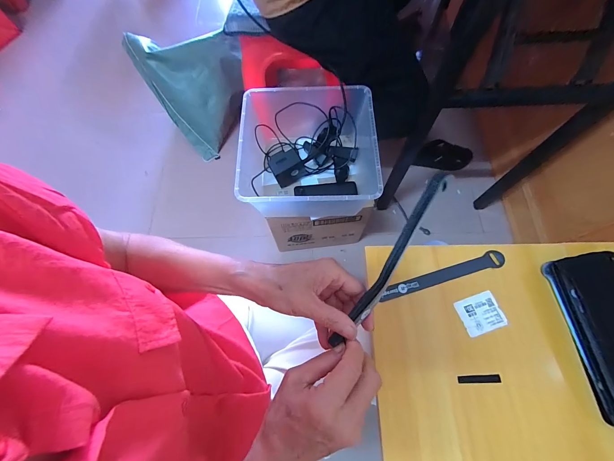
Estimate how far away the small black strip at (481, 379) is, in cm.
35.2
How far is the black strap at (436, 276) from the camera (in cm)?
40.2
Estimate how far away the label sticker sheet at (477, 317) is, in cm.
38.1
